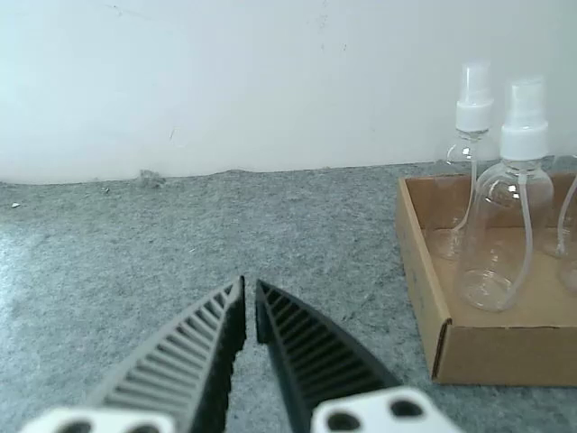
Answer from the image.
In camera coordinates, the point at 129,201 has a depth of 543 millimeters.
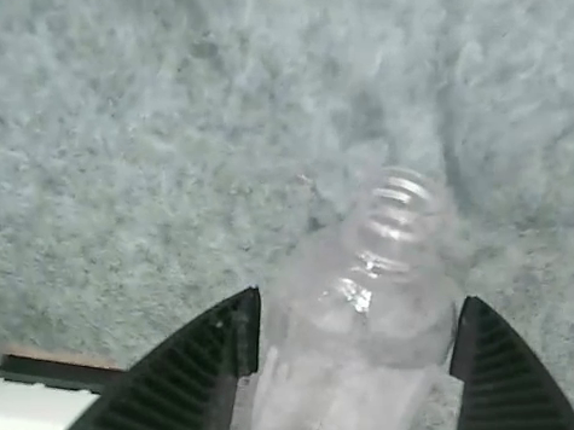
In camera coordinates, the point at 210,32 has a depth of 119 millimeters.
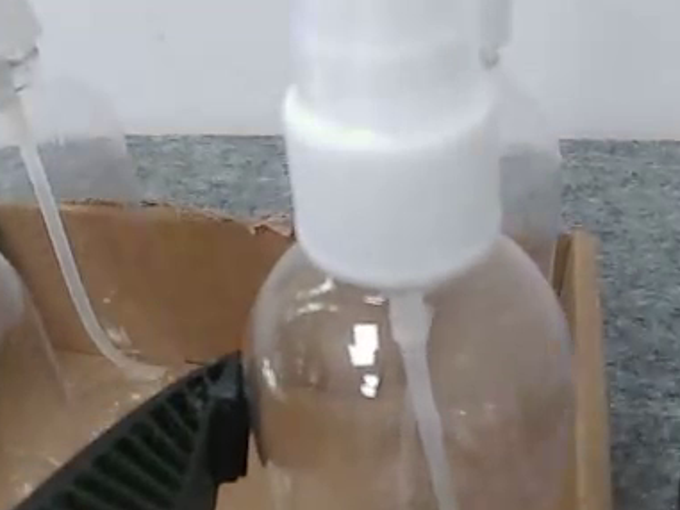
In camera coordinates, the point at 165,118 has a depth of 433 millimeters.
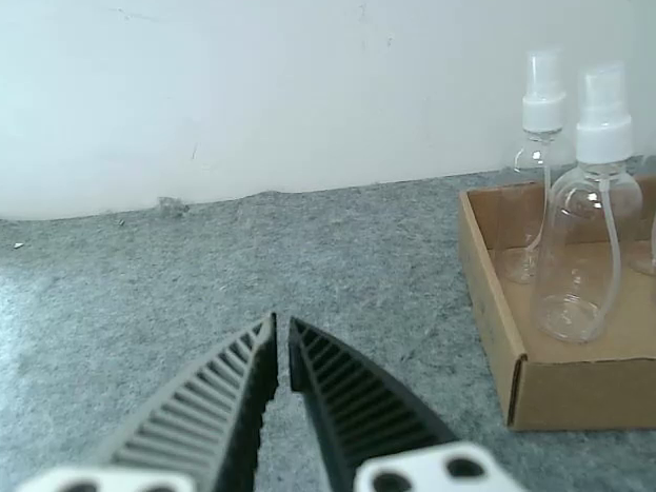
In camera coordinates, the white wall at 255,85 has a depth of 540 millimeters.
